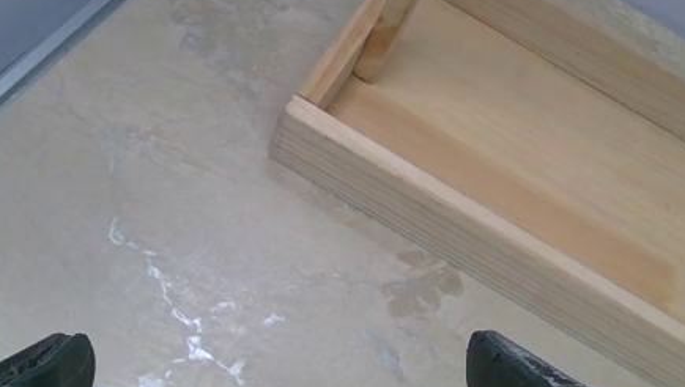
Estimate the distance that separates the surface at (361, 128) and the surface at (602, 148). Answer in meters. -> 0.200
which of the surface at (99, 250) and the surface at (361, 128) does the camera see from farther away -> surface at (361, 128)
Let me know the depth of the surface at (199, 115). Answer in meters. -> 0.458
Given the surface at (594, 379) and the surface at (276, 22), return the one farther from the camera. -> surface at (276, 22)
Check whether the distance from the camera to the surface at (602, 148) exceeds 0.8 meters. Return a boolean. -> false
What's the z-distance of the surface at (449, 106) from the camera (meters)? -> 0.520
